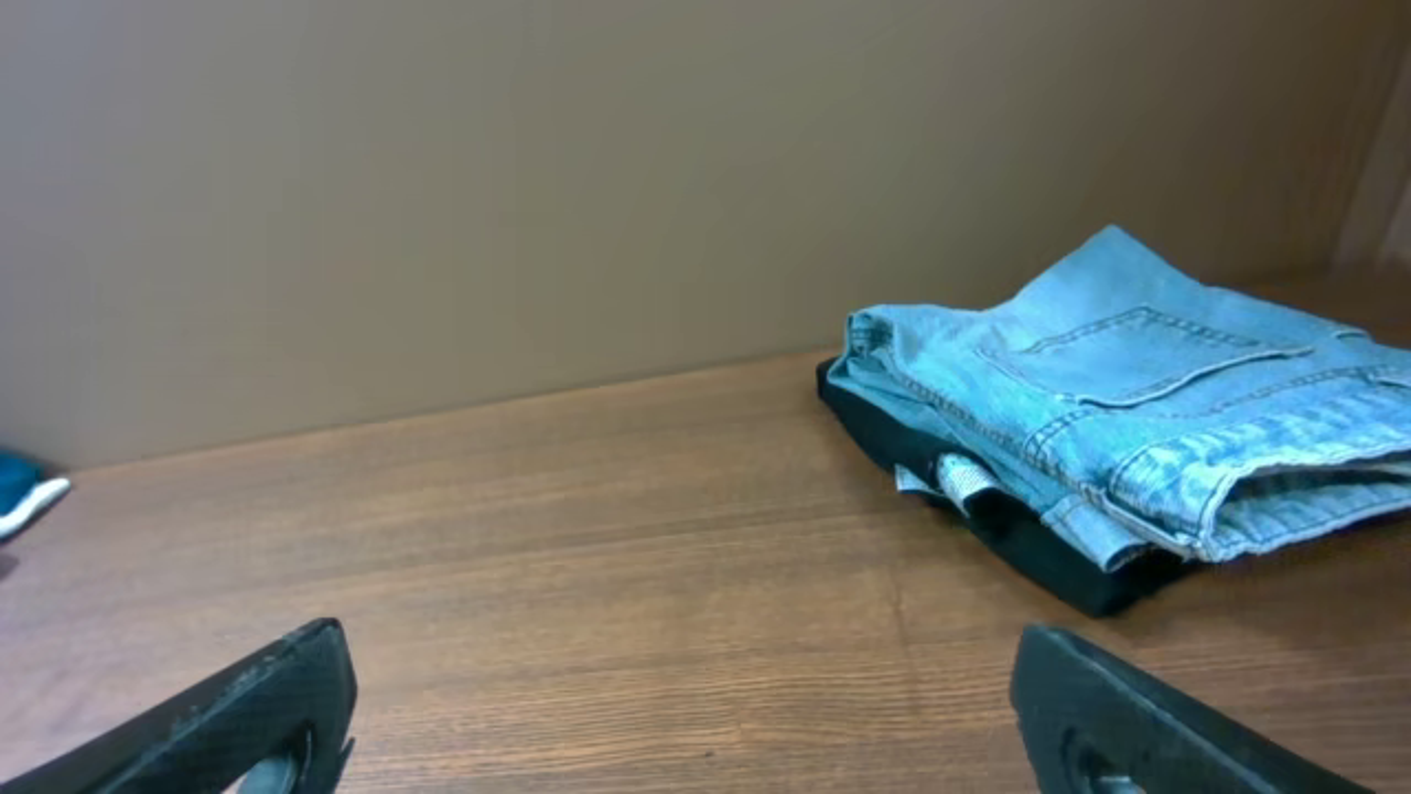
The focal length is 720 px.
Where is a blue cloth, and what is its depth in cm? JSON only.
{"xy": [1182, 411], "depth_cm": 32.2}
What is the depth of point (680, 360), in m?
0.64
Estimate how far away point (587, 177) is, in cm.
55.2
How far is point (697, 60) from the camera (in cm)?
50.9
